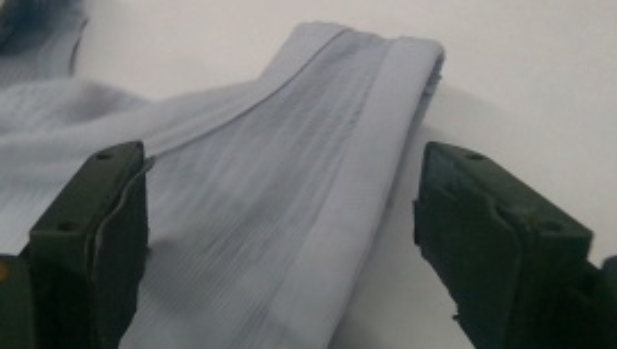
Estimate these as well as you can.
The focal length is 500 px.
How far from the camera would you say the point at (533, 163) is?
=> 0.168 meters
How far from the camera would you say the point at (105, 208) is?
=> 0.072 meters
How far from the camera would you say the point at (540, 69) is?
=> 0.187 meters
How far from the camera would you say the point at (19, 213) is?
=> 0.157 meters
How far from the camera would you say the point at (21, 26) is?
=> 0.213 meters
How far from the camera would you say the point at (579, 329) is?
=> 0.073 meters
